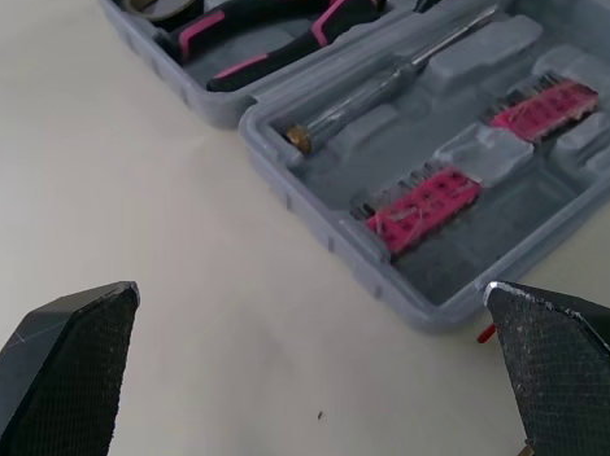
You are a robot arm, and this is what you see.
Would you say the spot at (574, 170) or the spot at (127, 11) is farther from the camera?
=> the spot at (127, 11)
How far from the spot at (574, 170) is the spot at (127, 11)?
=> 8.6 inches
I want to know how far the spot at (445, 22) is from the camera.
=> 9.9 inches
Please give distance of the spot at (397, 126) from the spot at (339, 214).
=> 2.6 inches
